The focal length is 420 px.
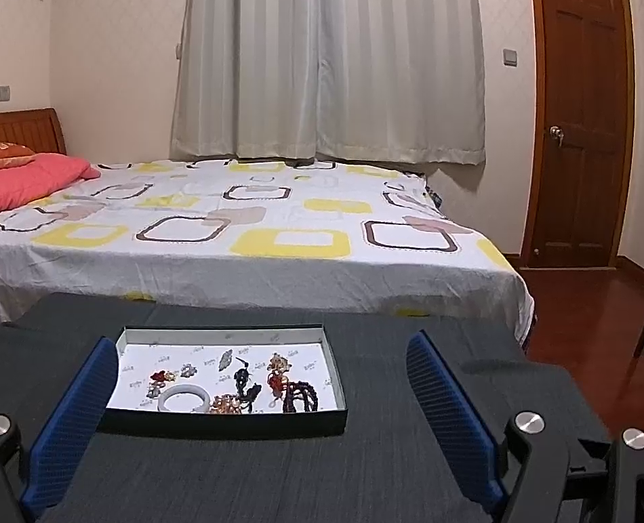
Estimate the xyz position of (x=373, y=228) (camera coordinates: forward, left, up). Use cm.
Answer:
(104.2, -13.1, 8.1)

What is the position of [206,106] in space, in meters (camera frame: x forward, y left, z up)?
(2.030, 0.599, 0.823)

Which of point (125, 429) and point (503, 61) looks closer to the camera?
point (125, 429)

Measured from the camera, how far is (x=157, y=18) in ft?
6.282

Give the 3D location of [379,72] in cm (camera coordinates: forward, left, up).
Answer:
(193.2, -31.5, 93.9)

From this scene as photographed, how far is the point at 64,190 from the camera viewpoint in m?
1.514

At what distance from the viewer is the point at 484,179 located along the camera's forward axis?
219.1cm

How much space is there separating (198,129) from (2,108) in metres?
1.146

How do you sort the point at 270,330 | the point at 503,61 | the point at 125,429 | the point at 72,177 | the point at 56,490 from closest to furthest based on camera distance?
the point at 56,490 < the point at 125,429 < the point at 270,330 < the point at 72,177 < the point at 503,61

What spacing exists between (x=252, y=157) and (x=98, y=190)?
33.11 inches

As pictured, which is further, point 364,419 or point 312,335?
point 312,335

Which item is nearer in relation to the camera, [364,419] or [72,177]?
[364,419]

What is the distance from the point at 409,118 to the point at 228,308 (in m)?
1.579

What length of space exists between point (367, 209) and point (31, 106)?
2.080 m

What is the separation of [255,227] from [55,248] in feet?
1.662

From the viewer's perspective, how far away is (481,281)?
0.813 metres

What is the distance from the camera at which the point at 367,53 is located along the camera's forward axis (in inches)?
75.14

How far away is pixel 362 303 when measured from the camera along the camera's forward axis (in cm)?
82.3

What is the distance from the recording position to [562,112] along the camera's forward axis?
2.034 meters

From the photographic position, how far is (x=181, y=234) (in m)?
0.983

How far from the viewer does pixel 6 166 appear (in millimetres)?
1298

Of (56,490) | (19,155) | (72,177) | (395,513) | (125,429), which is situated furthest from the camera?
(72,177)

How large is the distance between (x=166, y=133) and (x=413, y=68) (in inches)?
55.20
